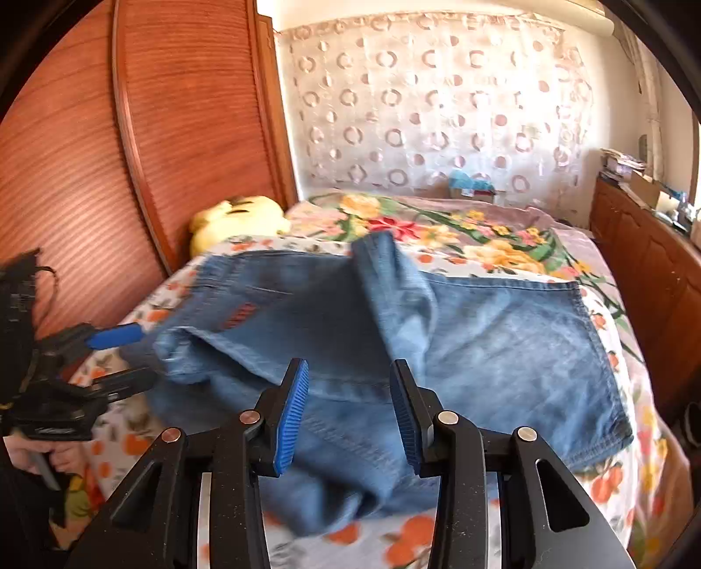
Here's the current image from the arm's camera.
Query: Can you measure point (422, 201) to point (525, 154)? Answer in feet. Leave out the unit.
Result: 3.4
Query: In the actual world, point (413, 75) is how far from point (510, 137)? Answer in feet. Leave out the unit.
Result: 2.6
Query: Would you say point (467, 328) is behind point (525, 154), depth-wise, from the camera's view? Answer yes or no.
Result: no
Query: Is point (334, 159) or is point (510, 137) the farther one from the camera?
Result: point (334, 159)
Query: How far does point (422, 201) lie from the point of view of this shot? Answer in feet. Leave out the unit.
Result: 4.0
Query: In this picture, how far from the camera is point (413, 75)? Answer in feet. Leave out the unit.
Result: 4.5
